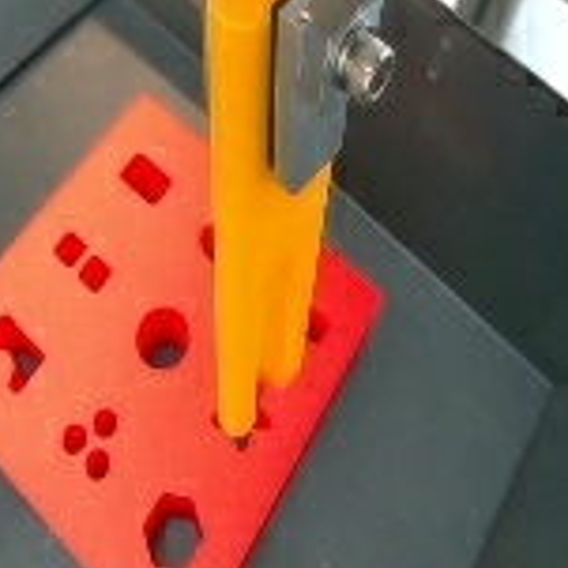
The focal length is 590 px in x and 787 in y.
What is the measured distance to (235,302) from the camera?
0.600 ft

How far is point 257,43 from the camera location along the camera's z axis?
12.7 cm

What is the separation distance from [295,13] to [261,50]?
0.013m

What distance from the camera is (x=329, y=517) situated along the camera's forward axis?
42.2cm

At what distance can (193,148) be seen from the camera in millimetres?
458

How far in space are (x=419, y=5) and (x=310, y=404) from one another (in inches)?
8.81

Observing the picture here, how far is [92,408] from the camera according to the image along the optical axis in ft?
1.237

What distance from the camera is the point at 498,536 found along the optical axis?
0.426m

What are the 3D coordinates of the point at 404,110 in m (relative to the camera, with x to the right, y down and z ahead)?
(0.093, -0.101, 0.456)

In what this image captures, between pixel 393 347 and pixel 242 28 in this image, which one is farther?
pixel 393 347

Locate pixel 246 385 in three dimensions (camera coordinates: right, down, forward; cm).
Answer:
(-1.4, 2.7, 21.5)

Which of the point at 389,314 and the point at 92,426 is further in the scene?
the point at 389,314

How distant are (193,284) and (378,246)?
17.1 cm

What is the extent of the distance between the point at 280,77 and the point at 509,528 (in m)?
0.372

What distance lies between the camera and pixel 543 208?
0.423m

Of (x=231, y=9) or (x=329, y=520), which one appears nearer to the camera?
(x=231, y=9)

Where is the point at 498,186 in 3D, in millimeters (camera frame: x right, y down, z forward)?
(156, -54, 437)

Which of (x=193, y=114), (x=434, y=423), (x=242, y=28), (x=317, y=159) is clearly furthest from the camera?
(x=193, y=114)

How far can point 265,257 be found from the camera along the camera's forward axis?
0.175m

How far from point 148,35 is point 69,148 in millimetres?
123

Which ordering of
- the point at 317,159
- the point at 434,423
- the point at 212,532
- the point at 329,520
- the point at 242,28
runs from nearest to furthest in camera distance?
the point at 242,28 < the point at 317,159 < the point at 212,532 < the point at 329,520 < the point at 434,423

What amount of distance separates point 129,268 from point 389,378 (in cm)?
20.7

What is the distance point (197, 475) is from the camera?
0.371 meters
